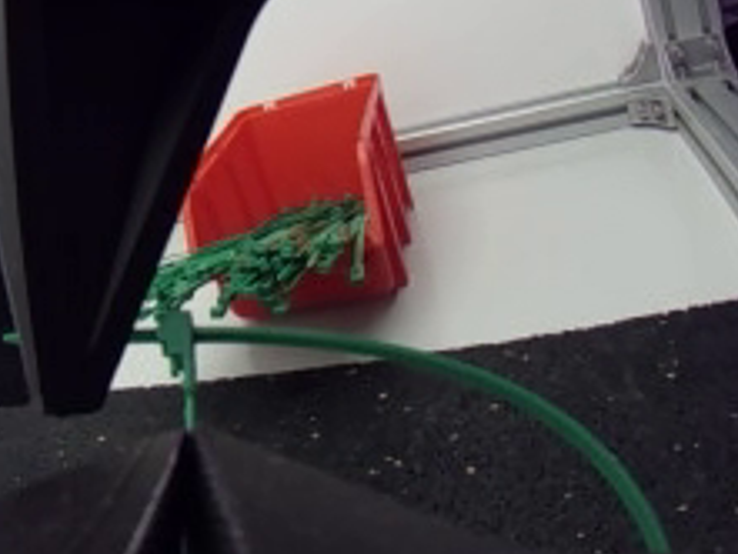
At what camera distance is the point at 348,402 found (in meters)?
0.45

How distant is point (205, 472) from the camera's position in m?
0.08

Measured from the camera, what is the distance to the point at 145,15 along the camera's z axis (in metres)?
0.11

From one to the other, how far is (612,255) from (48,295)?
48.6cm

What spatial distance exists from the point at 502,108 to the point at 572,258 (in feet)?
0.94

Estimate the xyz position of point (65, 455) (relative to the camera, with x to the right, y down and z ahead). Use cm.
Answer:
(-19.7, 12.1, 46.3)

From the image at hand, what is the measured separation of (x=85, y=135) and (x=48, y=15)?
19 millimetres

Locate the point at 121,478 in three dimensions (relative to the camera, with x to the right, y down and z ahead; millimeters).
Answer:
(-26, 22, 76)

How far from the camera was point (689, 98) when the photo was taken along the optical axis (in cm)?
65.1

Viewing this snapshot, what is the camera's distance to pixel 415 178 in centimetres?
77.6

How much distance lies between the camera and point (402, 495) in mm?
367

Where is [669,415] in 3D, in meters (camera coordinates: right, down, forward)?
(0.156, 0.069, 0.361)

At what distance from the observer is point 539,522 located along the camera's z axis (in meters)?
0.33

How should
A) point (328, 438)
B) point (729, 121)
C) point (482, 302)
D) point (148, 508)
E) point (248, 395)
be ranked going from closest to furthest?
1. point (148, 508)
2. point (328, 438)
3. point (248, 395)
4. point (482, 302)
5. point (729, 121)

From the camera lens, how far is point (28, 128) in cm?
9.3

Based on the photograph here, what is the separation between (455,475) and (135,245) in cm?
28.8

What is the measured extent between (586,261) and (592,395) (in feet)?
0.54

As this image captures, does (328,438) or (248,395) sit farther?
(248,395)

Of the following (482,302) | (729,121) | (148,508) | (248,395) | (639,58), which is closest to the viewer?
(148,508)

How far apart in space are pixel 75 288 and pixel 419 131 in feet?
2.33

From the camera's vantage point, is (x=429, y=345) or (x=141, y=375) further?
(x=141, y=375)

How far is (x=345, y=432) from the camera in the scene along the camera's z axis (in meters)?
0.42

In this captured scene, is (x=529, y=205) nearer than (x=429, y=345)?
No
